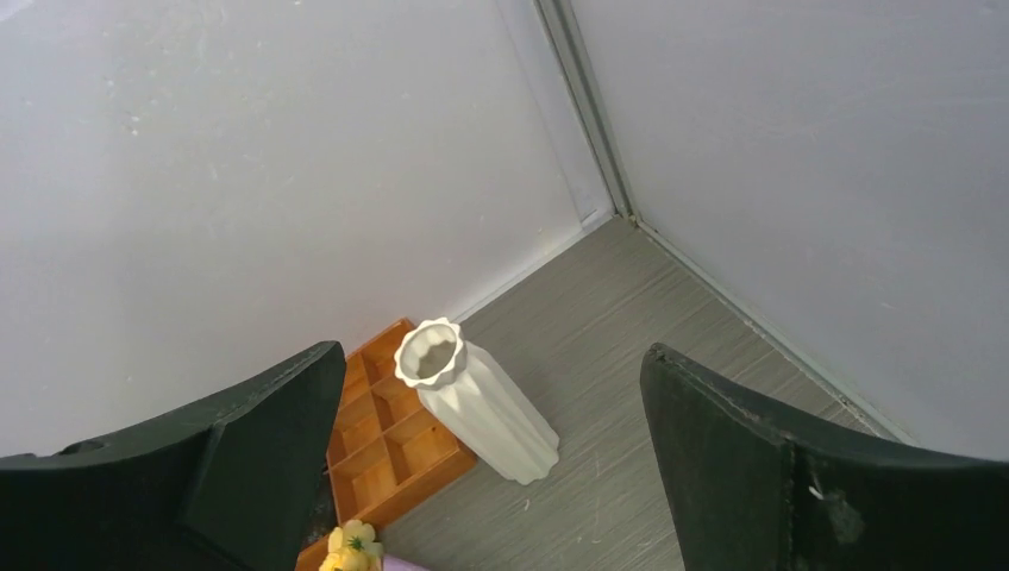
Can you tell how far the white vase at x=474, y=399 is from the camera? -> Around 46.2 centimeters.
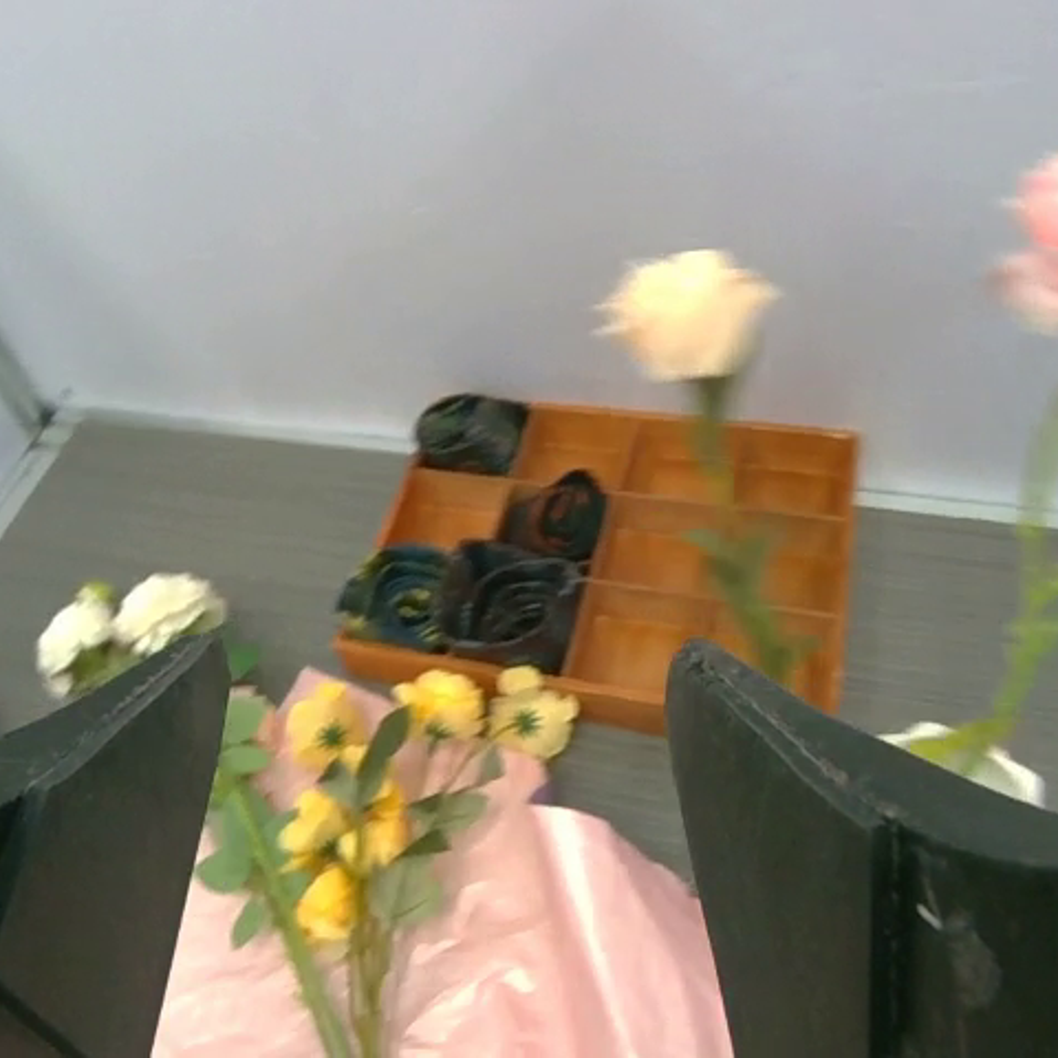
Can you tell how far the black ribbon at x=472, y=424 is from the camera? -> Around 76.2 centimeters.
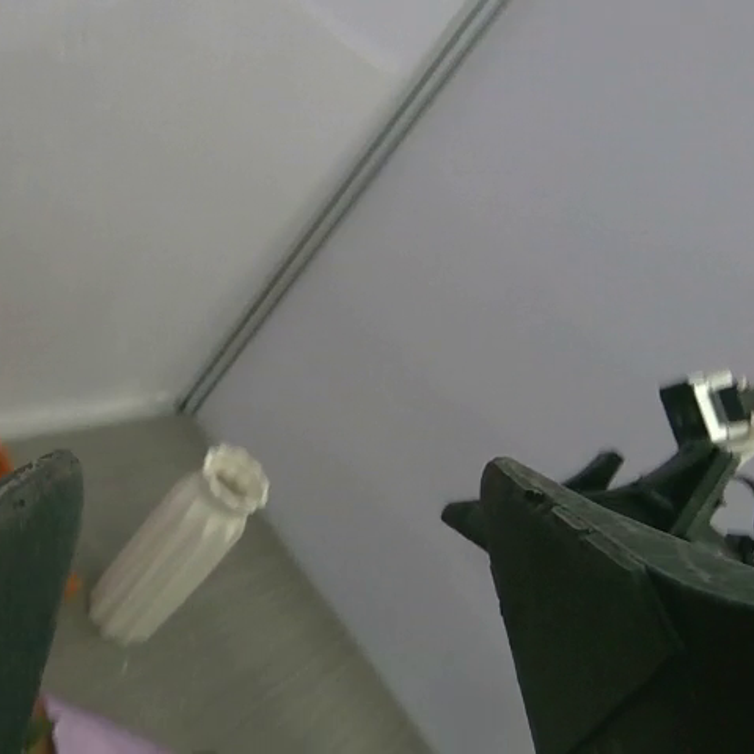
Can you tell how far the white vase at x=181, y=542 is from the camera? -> Around 63.2 centimeters.
